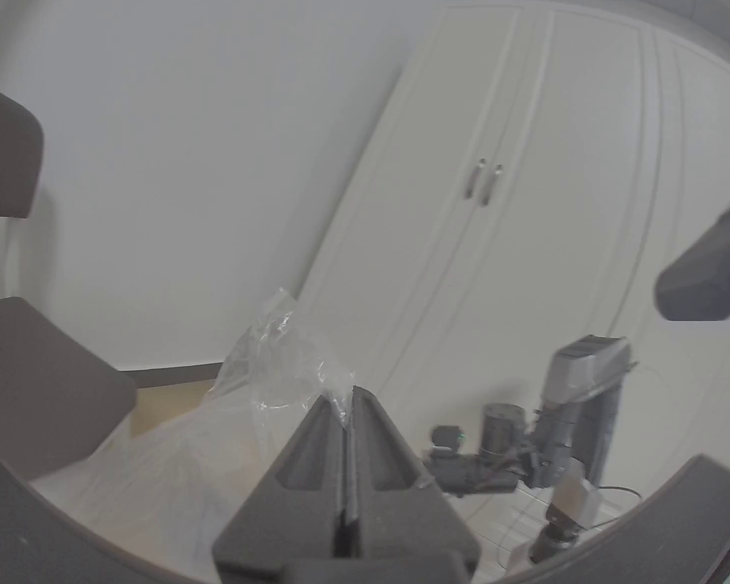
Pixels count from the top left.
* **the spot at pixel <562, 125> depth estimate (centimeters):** 46.3
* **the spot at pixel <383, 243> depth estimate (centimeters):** 70.7
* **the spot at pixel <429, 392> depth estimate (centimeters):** 62.6
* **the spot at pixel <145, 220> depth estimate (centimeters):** 52.2
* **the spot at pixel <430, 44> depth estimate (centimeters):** 62.9
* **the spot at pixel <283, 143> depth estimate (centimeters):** 73.4
